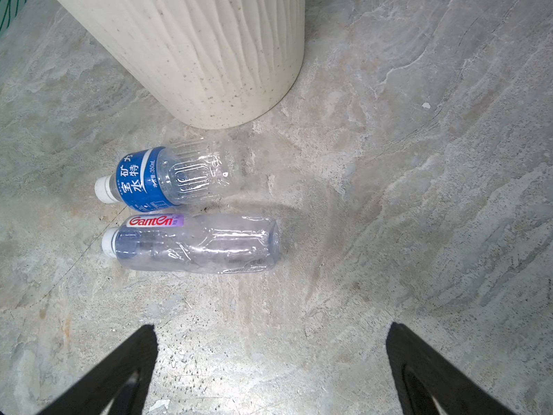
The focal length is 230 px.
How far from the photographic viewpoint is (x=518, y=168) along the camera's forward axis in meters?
0.234

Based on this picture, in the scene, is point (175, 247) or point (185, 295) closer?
point (175, 247)

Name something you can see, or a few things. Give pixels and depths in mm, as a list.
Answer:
- Ganten bottle (195, 244): 217 mm
- blue-labelled bottle (163, 177): 229 mm

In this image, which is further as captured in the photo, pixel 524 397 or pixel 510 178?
pixel 510 178

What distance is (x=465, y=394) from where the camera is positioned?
0.206 ft

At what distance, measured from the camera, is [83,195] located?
1.033 ft

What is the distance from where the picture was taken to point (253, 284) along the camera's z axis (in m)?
0.245

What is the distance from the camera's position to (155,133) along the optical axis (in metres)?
0.323

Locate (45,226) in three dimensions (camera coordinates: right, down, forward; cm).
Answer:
(-31.6, 2.4, 31.1)

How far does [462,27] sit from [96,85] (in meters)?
0.528

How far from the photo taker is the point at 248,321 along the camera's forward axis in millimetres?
236

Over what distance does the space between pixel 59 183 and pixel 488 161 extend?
0.533 m

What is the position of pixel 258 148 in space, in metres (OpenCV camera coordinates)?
(-0.023, -0.068, 0.289)

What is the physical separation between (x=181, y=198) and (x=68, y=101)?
0.318m

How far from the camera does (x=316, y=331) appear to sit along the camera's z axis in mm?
224

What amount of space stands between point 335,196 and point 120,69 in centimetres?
39.5

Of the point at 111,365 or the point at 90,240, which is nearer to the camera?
the point at 111,365

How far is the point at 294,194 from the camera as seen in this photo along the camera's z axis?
265mm
